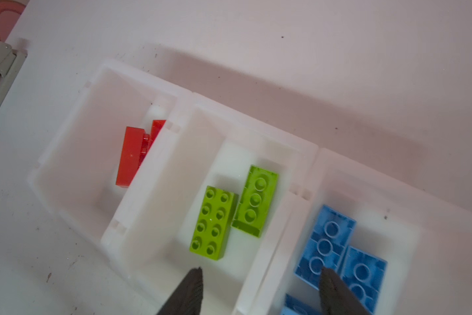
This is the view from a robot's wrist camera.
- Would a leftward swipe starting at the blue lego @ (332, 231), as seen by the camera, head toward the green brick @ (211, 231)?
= yes
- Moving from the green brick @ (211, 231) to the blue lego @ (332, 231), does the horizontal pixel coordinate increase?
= yes
